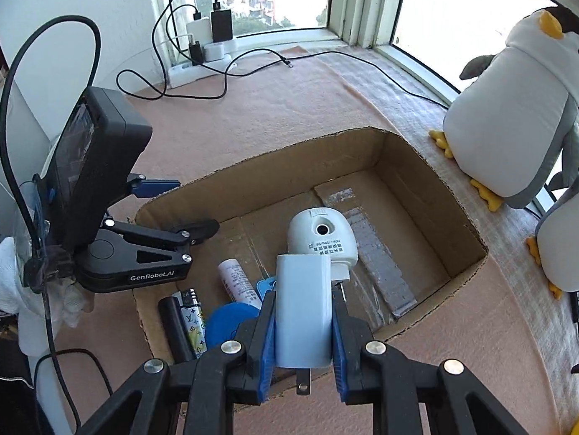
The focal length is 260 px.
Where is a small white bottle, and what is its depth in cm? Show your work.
Location: (239, 280)
Edges: (227, 294), (248, 280)
Span in the image = √((248 - 227)² + (294 - 280)²) = 25 px
True span ≈ 2.0 cm
Distance = focal length · true span / span in the image = 260 · 2.0 / 25 = 20.8 cm
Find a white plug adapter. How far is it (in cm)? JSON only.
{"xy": [303, 309], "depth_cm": 9.8}
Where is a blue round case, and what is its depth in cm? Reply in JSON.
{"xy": [227, 323], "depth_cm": 16.6}
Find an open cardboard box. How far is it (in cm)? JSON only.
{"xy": [427, 175], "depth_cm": 21.9}
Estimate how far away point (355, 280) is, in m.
0.223
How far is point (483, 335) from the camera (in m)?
0.202
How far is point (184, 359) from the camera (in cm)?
14.8
